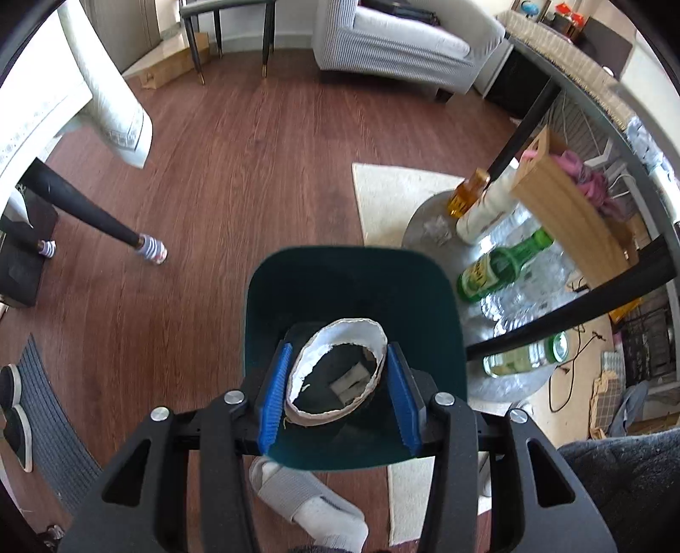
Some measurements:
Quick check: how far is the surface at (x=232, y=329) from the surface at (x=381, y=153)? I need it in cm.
Approximately 64.9 centimeters.
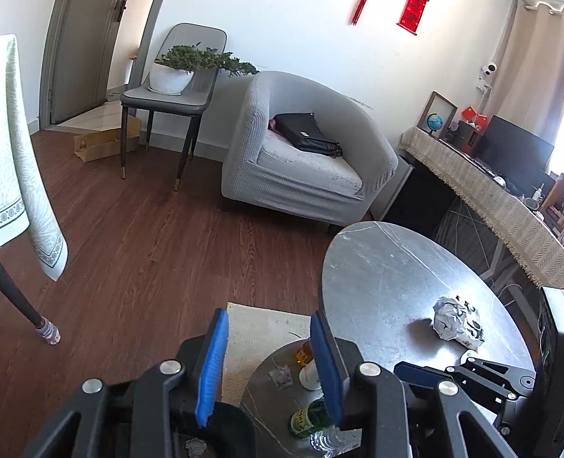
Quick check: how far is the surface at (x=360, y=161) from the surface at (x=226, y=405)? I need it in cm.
Approximately 115.7 centimeters.
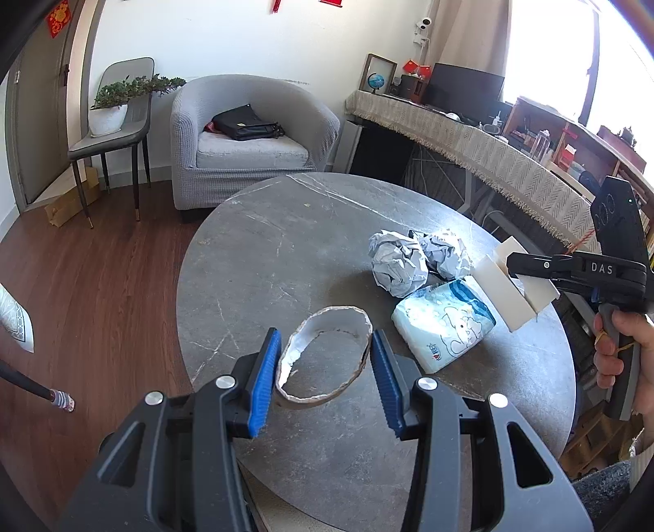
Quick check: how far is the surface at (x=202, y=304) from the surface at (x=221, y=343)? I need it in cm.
Approximately 3.4 centimeters.
